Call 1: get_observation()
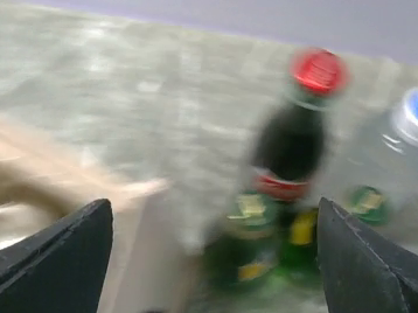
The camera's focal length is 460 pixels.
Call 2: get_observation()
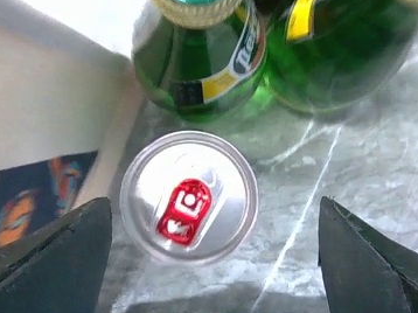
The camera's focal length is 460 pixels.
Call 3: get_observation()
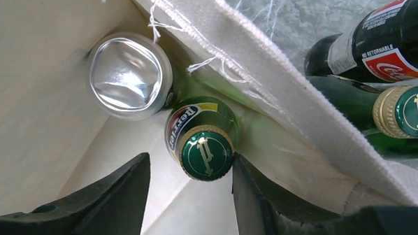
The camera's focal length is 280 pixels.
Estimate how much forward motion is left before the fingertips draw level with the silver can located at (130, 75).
Approx. 4.9 cm
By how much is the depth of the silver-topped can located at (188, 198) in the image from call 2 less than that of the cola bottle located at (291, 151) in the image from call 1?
12.4 cm
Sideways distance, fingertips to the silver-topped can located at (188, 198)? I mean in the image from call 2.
Left 1.0 cm
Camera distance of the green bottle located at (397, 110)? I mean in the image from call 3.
Approx. 13.6 cm
